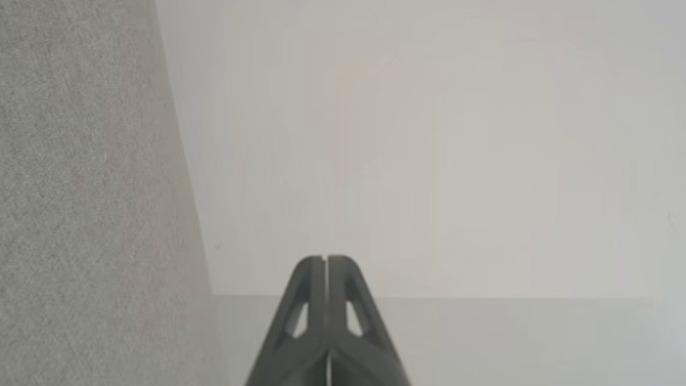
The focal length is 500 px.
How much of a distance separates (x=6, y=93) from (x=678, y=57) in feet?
1.990

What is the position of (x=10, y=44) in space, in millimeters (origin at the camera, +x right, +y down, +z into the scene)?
(-129, -58, 185)

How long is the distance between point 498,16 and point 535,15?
38 millimetres

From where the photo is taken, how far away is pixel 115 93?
10.77 inches

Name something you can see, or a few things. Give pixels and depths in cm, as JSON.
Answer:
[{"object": "pale wall", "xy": [497, 88], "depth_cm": 56.1}]

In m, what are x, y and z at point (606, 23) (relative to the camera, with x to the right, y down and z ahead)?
(0.276, -0.179, 0.517)

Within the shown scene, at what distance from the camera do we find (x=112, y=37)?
273mm

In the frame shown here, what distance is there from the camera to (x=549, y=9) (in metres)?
0.514

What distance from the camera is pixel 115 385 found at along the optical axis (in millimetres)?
274

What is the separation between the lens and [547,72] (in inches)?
21.57

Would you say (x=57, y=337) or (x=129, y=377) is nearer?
(x=57, y=337)

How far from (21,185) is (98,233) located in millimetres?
66

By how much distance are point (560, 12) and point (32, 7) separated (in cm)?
49.0

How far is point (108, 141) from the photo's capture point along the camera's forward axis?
0.265 m

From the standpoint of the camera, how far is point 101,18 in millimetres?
258

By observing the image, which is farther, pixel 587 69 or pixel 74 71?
pixel 587 69

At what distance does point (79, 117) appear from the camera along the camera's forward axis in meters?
0.233

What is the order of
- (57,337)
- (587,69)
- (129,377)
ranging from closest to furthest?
(57,337)
(129,377)
(587,69)
